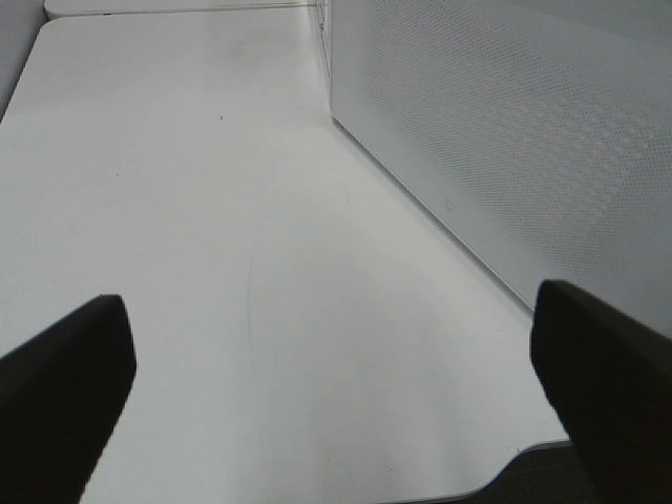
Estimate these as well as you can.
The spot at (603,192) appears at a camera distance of 30.2 cm.
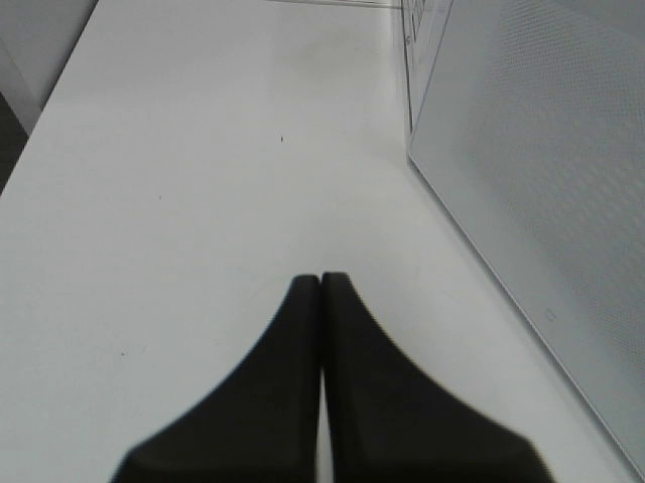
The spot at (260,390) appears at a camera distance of 7.2 cm.
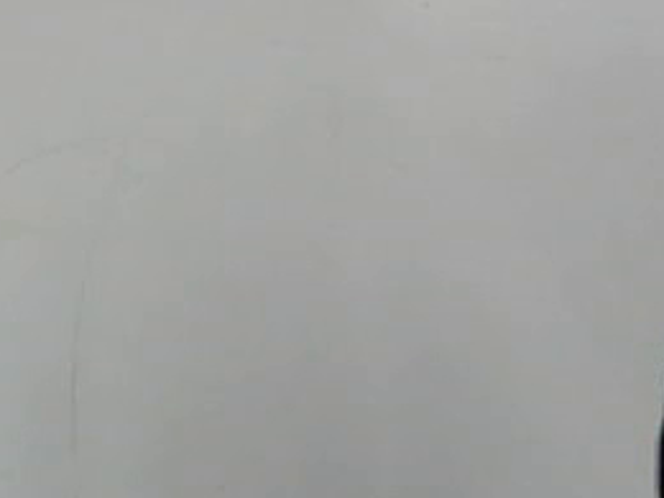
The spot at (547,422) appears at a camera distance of 42.5 cm.
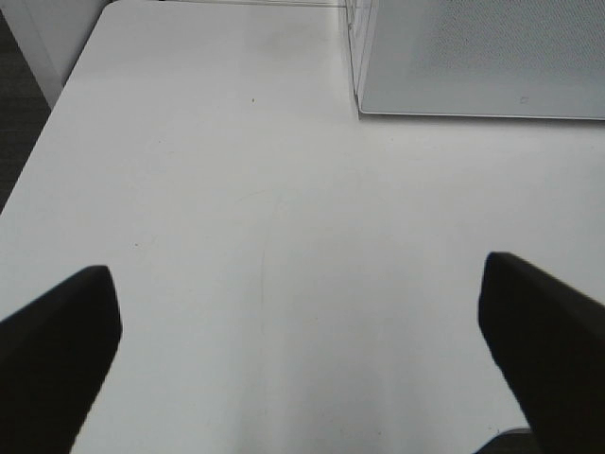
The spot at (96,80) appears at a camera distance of 58.5 cm.
